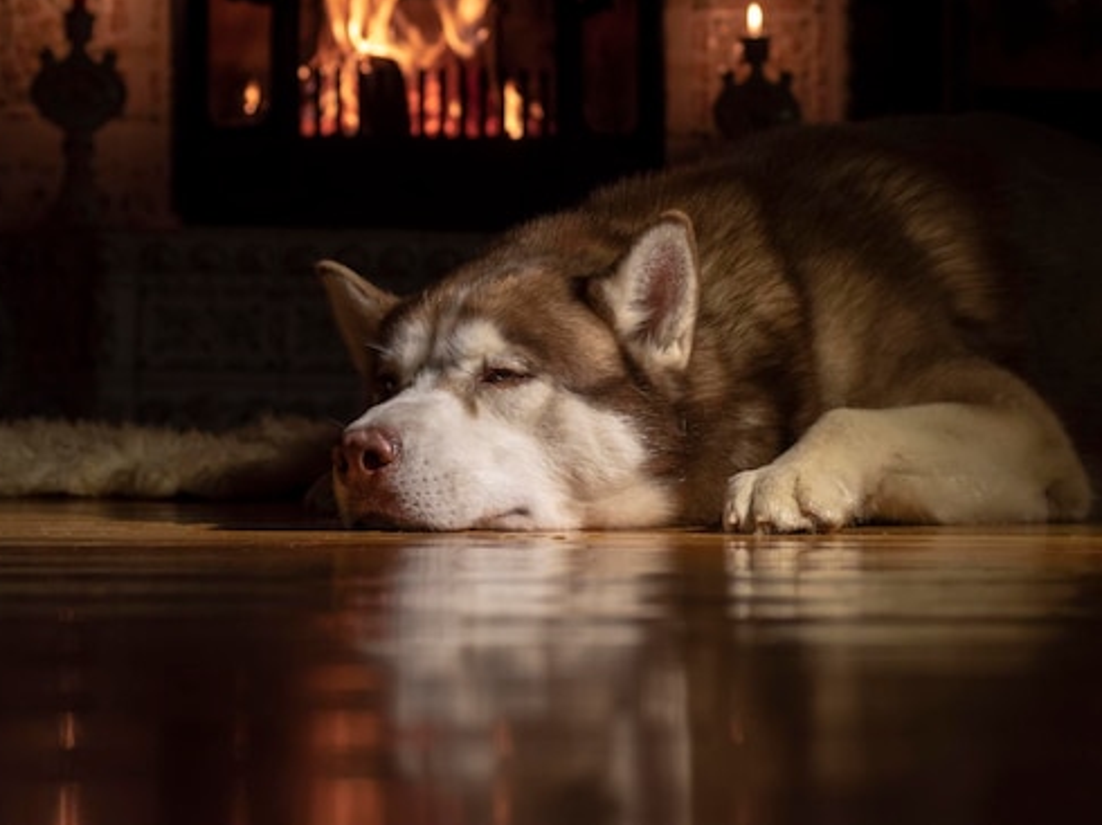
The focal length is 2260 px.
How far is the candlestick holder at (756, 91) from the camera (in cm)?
557.8
